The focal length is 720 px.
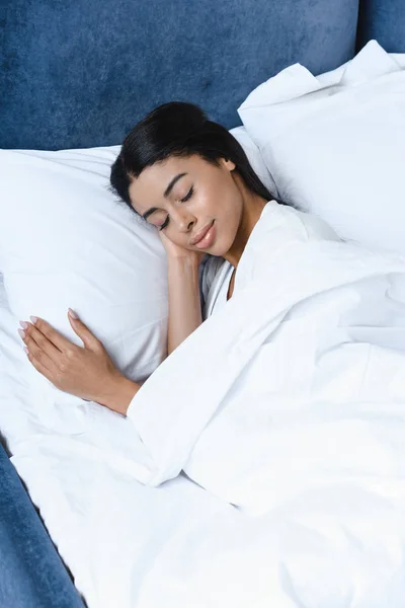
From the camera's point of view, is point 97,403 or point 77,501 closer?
point 77,501

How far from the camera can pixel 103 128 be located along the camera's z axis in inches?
57.5

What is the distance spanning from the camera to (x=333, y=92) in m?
1.62

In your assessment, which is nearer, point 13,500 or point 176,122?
point 13,500

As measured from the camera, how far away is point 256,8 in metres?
1.58

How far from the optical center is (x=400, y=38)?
5.94 ft

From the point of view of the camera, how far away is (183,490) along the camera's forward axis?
1.04 meters

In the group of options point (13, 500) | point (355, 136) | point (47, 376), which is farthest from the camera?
point (355, 136)

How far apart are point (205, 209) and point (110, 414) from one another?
38 cm

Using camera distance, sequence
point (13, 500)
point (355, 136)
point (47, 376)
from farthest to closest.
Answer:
point (355, 136)
point (47, 376)
point (13, 500)

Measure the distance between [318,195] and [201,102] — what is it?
1.15ft

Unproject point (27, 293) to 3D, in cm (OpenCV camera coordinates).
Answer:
(-30, -2, 123)

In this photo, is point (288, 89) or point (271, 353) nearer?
point (271, 353)

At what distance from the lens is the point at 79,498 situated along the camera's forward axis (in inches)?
40.1

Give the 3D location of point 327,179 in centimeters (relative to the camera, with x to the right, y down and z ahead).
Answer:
(25, -25, 146)

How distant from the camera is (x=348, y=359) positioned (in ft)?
3.33

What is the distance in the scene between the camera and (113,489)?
102cm

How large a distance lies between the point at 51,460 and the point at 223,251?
0.47 metres

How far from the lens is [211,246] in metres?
1.28

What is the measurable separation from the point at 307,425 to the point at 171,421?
0.21 meters

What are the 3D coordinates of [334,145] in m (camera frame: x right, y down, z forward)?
(0.27, -0.32, 1.47)

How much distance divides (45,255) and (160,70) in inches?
20.3

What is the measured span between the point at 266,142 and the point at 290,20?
32cm
